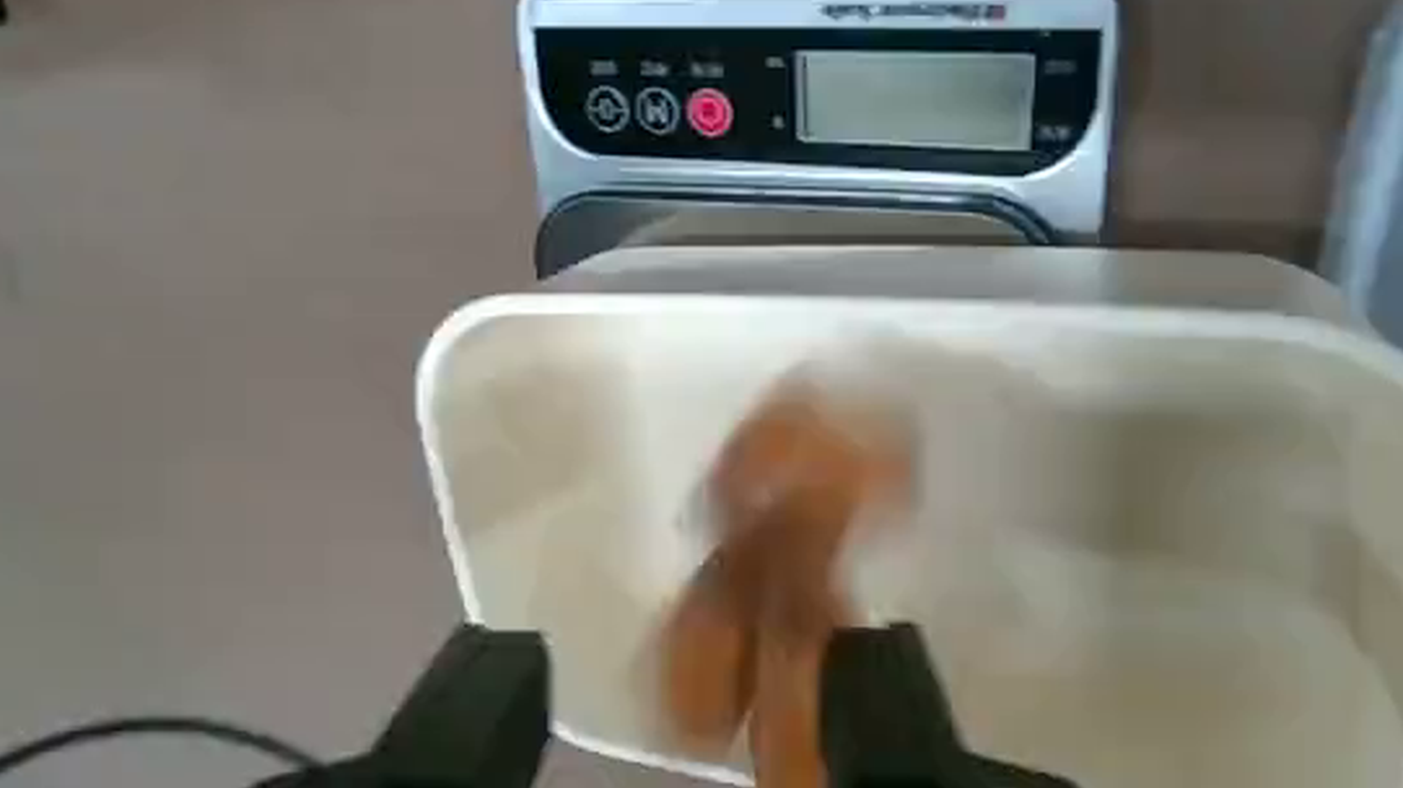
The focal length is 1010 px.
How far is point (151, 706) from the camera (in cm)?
50.0
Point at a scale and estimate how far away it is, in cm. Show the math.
Pixel: (875, 92)
Opposite edges: (526, 116), (1114, 82)
Size in pixels = sqrt((1114 - 526)^2 + (116 - 82)^2) = 589 px
Physical size ≈ 14.9 cm
Distance from the camera = focal length * physical size / size in pixels = 1010 * 14.9 / 589 = 25.6 cm
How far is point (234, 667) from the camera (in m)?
0.46
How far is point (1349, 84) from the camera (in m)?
0.21
